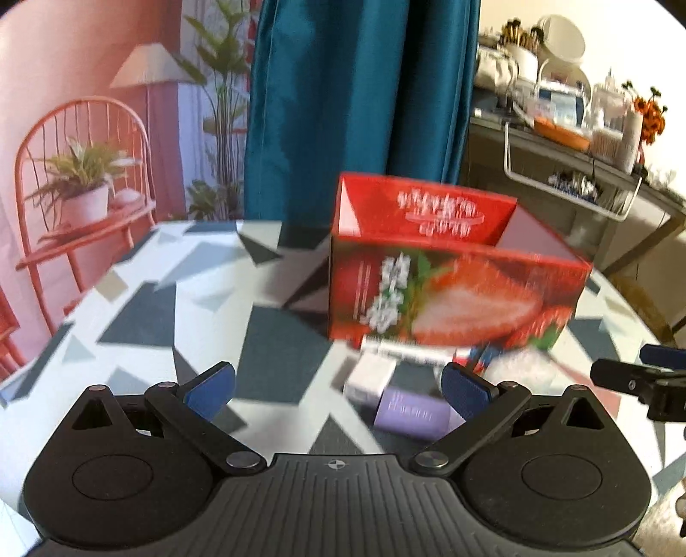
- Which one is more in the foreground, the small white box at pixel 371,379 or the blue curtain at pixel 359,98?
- the small white box
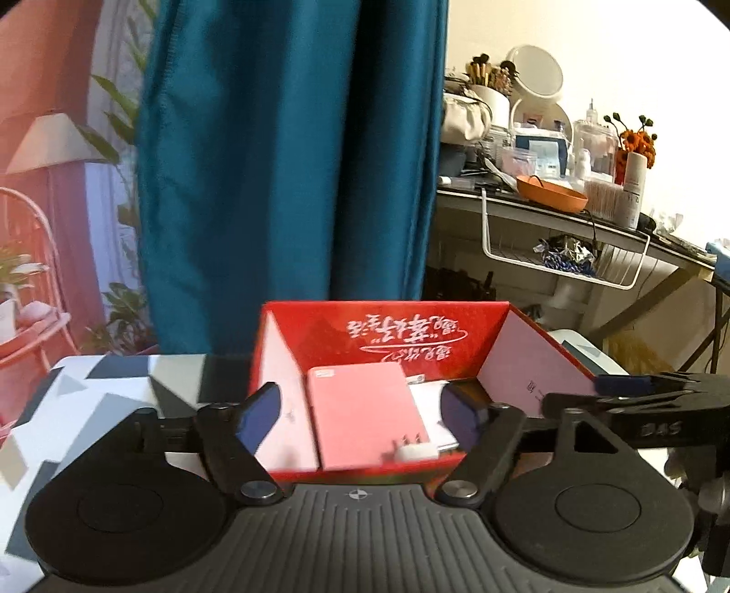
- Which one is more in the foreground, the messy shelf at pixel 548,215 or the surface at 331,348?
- the surface at 331,348
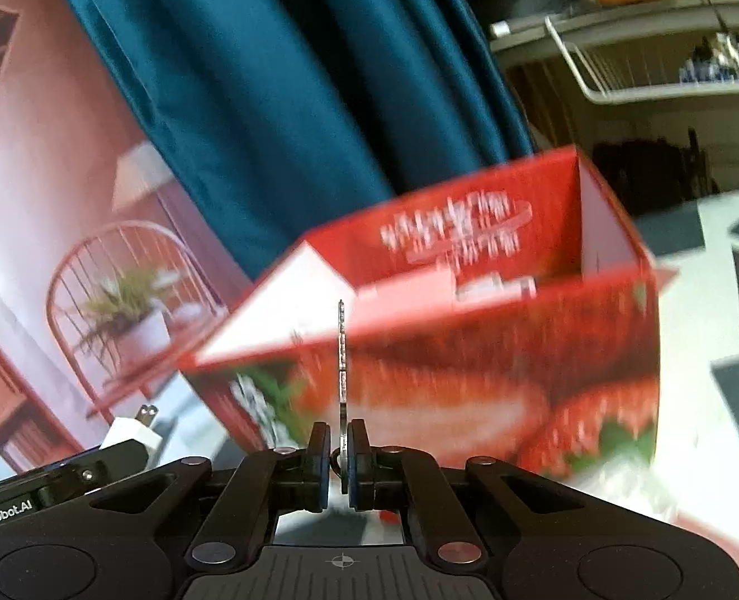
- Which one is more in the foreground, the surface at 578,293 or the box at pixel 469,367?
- the surface at 578,293
